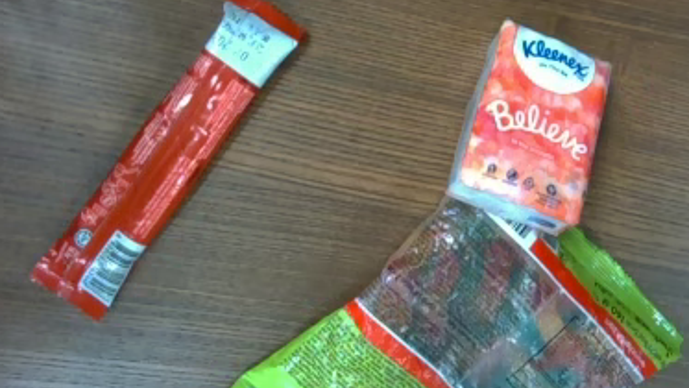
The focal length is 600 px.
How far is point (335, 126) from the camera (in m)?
0.265
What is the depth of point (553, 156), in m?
0.234
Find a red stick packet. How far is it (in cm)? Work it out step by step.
Location: (87, 263)
Edges: (65, 298), (272, 7)
Apparent span = √((272 - 65)² + (298 - 7)²) = 357 px
Physical span ≈ 15.1 cm
Distance = focal length · physical span / apparent span = 600 · 15.1 / 357 = 25.4 cm
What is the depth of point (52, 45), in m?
0.247
